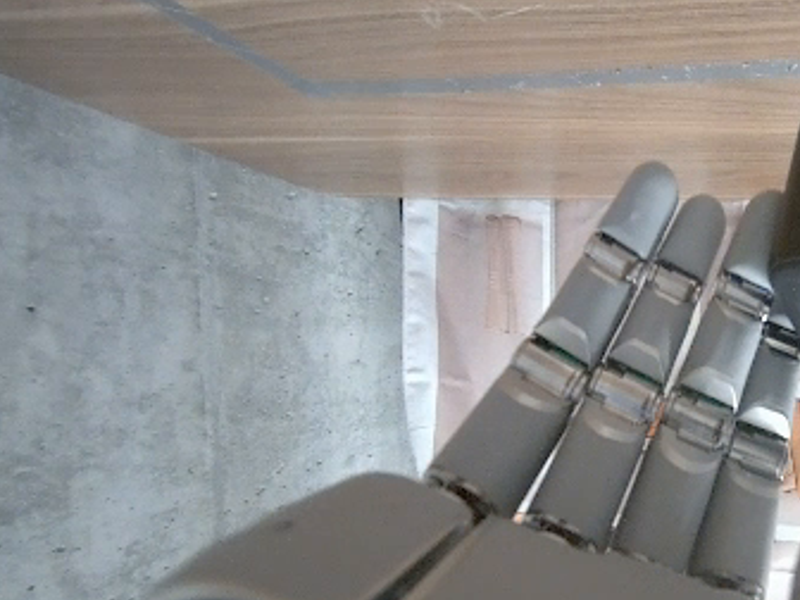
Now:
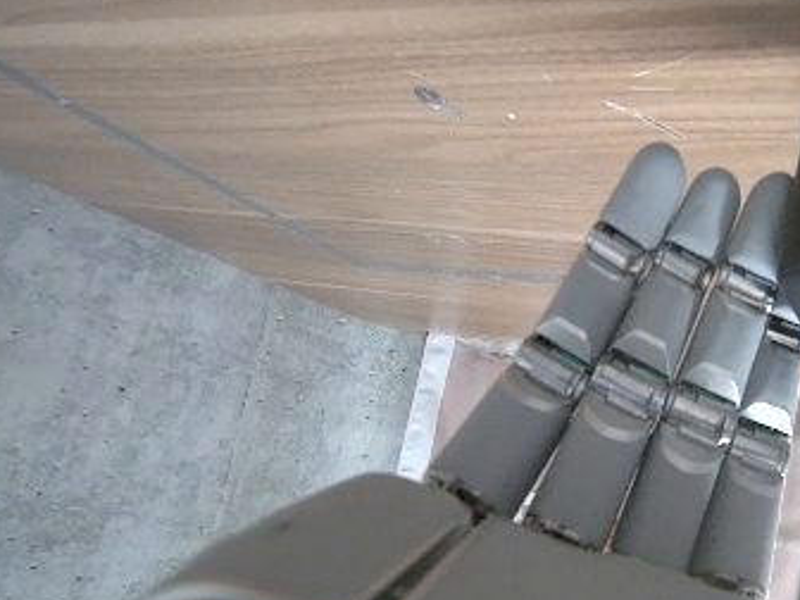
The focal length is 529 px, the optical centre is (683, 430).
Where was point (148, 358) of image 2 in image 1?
[53, 263]
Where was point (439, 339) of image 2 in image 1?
[418, 206]
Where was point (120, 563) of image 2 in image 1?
[104, 524]
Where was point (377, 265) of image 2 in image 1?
[338, 89]
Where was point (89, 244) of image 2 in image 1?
out of view
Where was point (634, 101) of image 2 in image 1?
out of view
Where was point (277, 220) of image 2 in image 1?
[179, 15]
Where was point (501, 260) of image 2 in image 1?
[529, 49]
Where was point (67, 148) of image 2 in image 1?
out of view
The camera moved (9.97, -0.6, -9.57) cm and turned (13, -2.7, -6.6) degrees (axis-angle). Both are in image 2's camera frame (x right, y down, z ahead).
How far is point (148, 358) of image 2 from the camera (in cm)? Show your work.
In image 1: (53, 263)
Lens distortion: small, but non-square pixels can throw off triangulation
Depth: about 55.5 cm
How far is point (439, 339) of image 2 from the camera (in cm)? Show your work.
In image 1: (418, 206)
Lens distortion: small, but non-square pixels can throw off triangulation
Depth: about 80.0 cm
